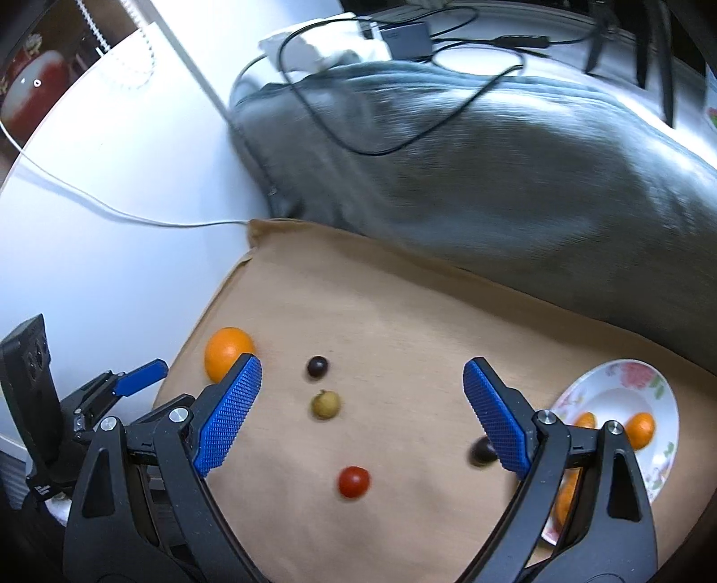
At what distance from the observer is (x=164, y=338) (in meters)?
0.335

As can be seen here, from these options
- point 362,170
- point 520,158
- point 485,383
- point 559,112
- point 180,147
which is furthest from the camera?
point 180,147

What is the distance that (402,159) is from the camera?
196mm

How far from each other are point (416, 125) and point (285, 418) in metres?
0.308

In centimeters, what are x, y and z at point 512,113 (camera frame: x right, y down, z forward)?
(9.3, -10.3, 12.5)

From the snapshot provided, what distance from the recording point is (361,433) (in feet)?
0.805

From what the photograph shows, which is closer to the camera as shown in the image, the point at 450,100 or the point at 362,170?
the point at 450,100

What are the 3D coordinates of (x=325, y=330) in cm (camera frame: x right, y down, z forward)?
(-4.0, 5.4, 31.5)

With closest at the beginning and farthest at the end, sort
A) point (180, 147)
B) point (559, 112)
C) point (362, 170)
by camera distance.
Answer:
point (559, 112)
point (362, 170)
point (180, 147)

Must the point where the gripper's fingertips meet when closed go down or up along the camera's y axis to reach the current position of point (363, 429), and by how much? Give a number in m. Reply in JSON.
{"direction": "down", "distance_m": 0.108}

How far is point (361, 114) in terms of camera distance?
181 millimetres

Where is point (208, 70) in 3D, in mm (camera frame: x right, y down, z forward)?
(-186, -262, 224)

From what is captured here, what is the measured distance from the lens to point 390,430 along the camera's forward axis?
0.238 m

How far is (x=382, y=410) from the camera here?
9.90 inches

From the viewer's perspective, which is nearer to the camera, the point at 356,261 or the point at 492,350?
the point at 492,350

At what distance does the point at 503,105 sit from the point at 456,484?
299 mm

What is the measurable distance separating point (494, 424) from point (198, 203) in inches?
15.50

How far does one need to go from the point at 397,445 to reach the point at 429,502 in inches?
2.67

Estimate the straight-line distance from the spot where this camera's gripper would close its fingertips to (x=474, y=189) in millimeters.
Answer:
144

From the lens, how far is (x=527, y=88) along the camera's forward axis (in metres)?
0.118

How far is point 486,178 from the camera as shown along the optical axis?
0.168 metres

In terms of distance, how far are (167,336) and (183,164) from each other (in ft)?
0.813

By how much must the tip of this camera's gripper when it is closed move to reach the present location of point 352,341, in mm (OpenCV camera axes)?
(-9, 26, 169)

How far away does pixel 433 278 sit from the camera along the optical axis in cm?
29.9

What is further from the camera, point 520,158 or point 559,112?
point 520,158

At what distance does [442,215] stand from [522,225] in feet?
0.226

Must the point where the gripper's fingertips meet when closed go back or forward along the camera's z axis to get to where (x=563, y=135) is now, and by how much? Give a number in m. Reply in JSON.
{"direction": "back", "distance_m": 0.019}
